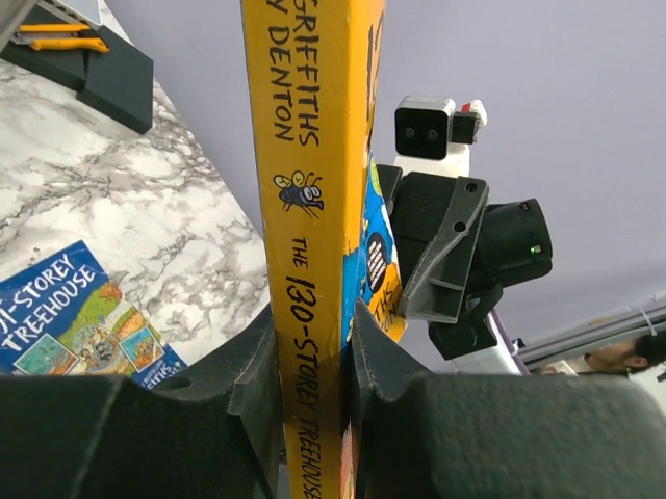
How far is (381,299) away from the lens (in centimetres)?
21.3

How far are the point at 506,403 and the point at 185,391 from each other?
0.05 metres

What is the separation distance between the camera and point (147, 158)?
0.62 metres

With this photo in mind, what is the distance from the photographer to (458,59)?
0.60 m

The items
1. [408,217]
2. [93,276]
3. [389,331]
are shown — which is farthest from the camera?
[93,276]

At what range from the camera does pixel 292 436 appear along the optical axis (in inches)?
5.11

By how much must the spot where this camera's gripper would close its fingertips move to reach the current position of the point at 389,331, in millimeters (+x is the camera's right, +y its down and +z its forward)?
(36, 24, 79)

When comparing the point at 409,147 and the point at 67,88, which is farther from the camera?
the point at 67,88

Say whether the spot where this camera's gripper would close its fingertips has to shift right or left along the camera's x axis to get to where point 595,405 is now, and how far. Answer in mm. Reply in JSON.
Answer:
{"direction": "right", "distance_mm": 28}

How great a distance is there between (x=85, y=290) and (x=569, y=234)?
2.254 feet

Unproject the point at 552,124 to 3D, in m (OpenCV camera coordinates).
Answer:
(0.319, -0.193, 0.599)

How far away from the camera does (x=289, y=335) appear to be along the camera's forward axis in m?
0.11

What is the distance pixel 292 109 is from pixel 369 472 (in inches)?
2.62

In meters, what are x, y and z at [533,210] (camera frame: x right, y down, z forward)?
(0.164, -0.037, 0.338)

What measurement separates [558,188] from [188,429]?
702 millimetres

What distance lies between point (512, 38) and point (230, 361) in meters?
0.64

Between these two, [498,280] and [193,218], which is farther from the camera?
[193,218]

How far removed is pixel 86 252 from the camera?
433 mm

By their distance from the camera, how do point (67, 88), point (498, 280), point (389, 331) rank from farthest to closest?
point (67, 88) > point (498, 280) > point (389, 331)

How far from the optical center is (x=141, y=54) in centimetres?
66.7

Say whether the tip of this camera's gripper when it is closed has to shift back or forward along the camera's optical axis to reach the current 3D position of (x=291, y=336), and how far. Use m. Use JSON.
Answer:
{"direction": "back", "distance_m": 0.042}

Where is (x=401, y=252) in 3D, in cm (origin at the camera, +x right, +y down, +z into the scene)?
(4.7, -0.2, 29.7)

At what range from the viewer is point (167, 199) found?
2.010ft

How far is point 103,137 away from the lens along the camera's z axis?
562 mm

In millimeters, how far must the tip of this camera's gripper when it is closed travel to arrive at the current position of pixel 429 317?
126

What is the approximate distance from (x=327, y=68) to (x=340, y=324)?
0.194 ft

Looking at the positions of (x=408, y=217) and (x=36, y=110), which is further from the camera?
(x=36, y=110)
